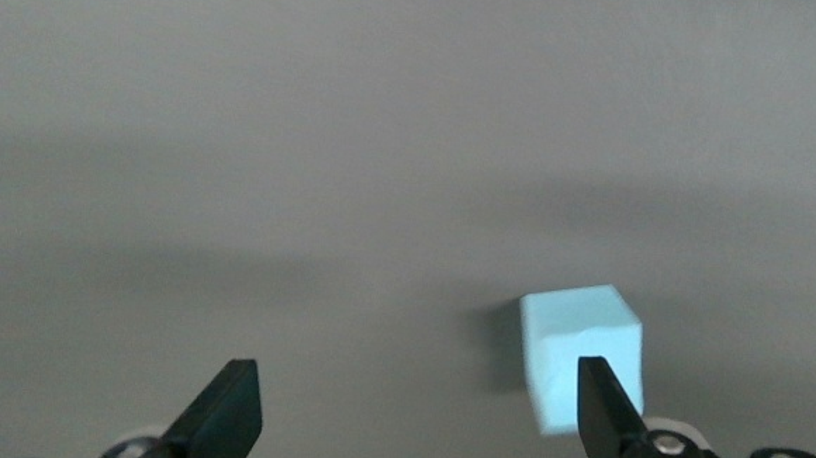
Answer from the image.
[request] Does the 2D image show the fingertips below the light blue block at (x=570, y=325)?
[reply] Yes.
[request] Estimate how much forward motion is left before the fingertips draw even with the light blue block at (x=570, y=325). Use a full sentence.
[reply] The gripper's remaining advance to be level with the light blue block at (x=570, y=325) is 154 mm.
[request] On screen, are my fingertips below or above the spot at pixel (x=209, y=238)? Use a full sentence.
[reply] The fingertips appear below the spot at pixel (x=209, y=238) in the photo.
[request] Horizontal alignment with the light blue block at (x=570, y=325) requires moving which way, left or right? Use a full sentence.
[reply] Measured against the claw, the light blue block at (x=570, y=325) lies right.
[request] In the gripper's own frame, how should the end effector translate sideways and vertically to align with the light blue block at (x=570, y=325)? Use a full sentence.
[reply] To center the light blue block at (x=570, y=325) on the tool axis, the gripper moves 78 mm to the right and 33 mm down.
